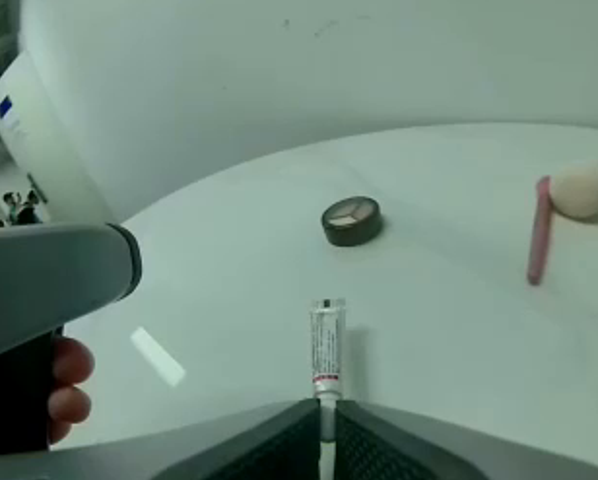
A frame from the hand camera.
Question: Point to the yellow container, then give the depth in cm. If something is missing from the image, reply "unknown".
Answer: unknown

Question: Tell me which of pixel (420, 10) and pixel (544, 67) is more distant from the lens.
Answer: Pixel (420, 10)

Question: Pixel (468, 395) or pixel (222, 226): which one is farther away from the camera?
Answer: Pixel (222, 226)

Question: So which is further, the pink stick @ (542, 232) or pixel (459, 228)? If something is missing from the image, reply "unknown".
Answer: Pixel (459, 228)

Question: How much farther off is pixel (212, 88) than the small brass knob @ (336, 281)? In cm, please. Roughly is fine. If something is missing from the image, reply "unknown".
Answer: unknown

